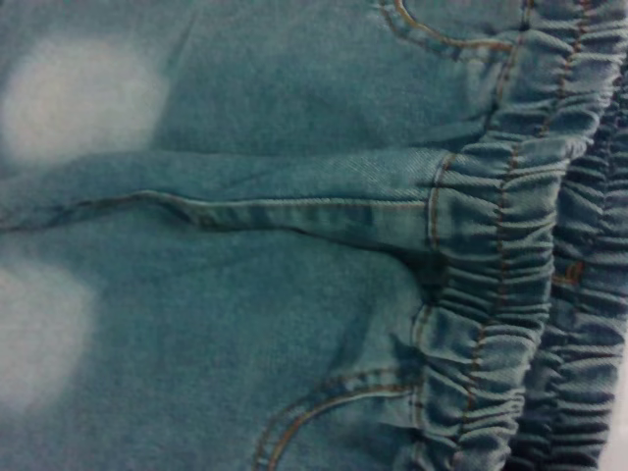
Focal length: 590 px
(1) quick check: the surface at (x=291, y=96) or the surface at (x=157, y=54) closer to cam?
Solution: That would be the surface at (x=291, y=96).
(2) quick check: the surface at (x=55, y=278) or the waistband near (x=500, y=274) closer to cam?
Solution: That would be the waistband near (x=500, y=274).
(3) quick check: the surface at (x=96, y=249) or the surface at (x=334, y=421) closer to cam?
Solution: That would be the surface at (x=334, y=421).
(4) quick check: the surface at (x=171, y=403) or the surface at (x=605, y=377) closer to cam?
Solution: That would be the surface at (x=605, y=377).
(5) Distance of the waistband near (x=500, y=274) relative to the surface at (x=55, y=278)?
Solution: Roughly 9.9 inches.
